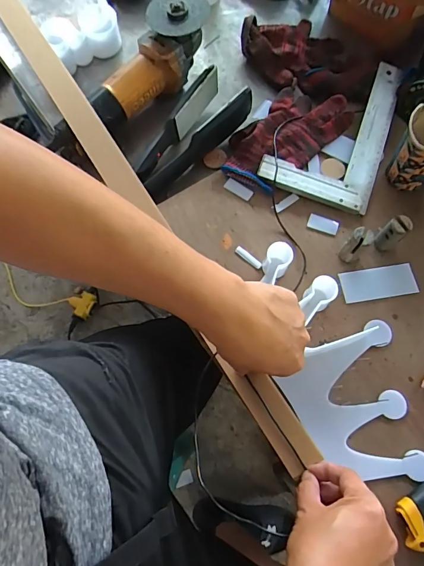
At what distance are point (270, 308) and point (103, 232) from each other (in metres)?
0.163

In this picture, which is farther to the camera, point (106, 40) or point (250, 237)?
point (106, 40)

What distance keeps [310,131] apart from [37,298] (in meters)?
1.016

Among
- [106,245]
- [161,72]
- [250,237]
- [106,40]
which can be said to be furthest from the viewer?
[106,40]

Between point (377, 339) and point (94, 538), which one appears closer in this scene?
point (94, 538)

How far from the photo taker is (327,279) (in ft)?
1.424

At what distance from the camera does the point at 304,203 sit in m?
0.516

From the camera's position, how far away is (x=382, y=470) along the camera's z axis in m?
0.401

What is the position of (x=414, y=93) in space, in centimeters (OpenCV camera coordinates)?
(28.9, -27.1, 54.6)

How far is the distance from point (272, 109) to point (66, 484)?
0.523 metres

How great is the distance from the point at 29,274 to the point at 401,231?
1174 mm

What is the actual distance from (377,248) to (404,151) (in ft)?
0.401

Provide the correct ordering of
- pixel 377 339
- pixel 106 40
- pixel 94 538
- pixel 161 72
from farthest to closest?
pixel 106 40 → pixel 161 72 → pixel 377 339 → pixel 94 538

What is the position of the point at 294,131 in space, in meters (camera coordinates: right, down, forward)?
(0.116, -0.214, 0.540)

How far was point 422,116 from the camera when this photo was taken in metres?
0.467

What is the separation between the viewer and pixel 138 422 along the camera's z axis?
415mm

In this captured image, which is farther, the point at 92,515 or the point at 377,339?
the point at 377,339

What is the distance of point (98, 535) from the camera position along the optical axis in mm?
322

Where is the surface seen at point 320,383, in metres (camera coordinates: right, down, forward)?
(0.121, 0.113, 0.428)

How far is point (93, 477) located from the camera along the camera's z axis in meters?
0.340

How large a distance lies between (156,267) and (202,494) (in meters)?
0.990

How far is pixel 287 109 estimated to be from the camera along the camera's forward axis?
55.4 cm

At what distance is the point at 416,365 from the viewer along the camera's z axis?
1.451 feet
